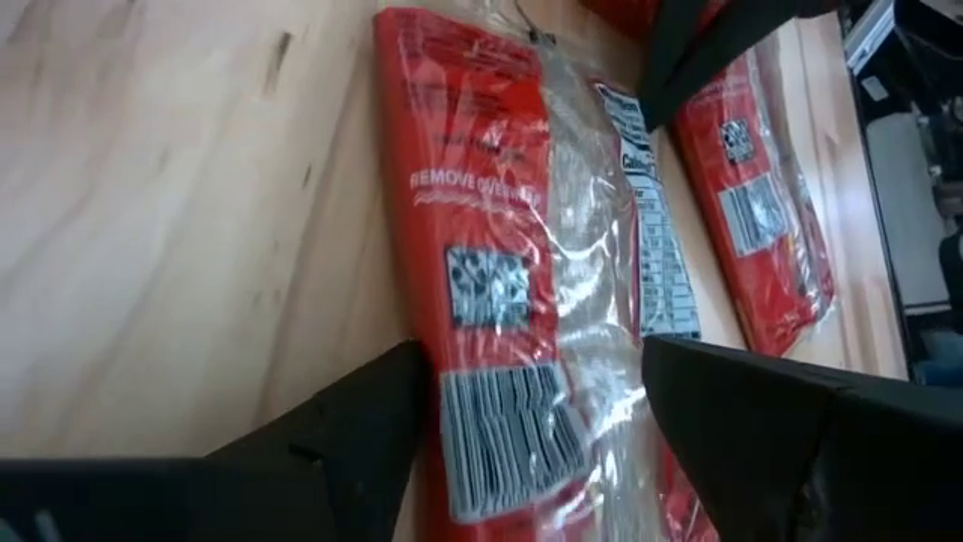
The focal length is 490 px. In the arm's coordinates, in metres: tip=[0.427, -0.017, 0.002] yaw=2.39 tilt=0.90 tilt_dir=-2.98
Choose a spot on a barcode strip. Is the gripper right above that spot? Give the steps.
Barcode strip: pixel (513, 428)
Going straight down, the gripper lands at: (531, 361)
Offset right in the image ~ -0.008 m
Offset up in the image ~ -0.015 m
Image right, in the arm's axes = (cos(yaw), sin(yaw)) = (cos(2.39), sin(2.39)) = (-0.731, 0.683)
Image up, in the arm's axes = (-sin(yaw), cos(yaw)) = (-0.683, -0.731)
Move = offset right * image right + offset up * image up = -0.008 * (-0.731, 0.683) + (-0.015) * (-0.683, -0.731) = (0.016, 0.006) m
Target = tip + move = (0.427, -0.017) + (0.016, 0.006) = (0.443, -0.011) m
Distance to move = sqrt(0.016**2 + 0.006**2) = 0.017 m
Lined up (within 0.02 m)? 0.017 < 0.02, so yes
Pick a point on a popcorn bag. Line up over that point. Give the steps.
Popcorn bag: pixel (509, 194)
Going straight down, the gripper lands at: (531, 361)
Offset right in the image ~ -0.012 m
Offset up in the image ~ 0.034 m
Image right, in the arm's axes = (cos(yaw), sin(yaw)) = (cos(2.39), sin(2.39)) = (-0.731, 0.683)
Image up, in the arm's axes = (-sin(yaw), cos(yaw)) = (-0.683, -0.731)
Move = offset right * image right + offset up * image up = -0.012 * (-0.731, 0.683) + 0.034 * (-0.683, -0.731) = (-0.014, -0.033) m
Target = tip + move = (0.427, -0.017) + (-0.014, -0.033) = (0.413, -0.050) m
Distance to move = sqrt((-0.014)**2 + (-0.033)**2) = 0.036 m
Lined up before the move (within 0.02 m)? 0.036 >= 0.02, so no
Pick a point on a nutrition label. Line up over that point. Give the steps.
Nutrition label: pixel (670, 315)
Going straight down, the gripper lands at: (531, 361)
Offset right in the image ~ 0.049 m
Offset up in the image ~ 0.017 m
Image right, in the arm's axes = (cos(yaw), sin(yaw)) = (cos(2.39), sin(2.39)) = (-0.731, 0.683)
Image up, in the arm's axes = (-sin(yaw), cos(yaw)) = (-0.683, -0.731)
Move = offset right * image right + offset up * image up = 0.049 * (-0.731, 0.683) + 0.017 * (-0.683, -0.731) = (-0.047, 0.021) m
Target = tip + move = (0.427, -0.017) + (-0.047, 0.021) = (0.380, 0.004) m
Distance to move = sqrt((-0.047)**2 + 0.021**2) = 0.051 m
Lined up before the move (within 0.02 m)? 0.051 >= 0.02, so no
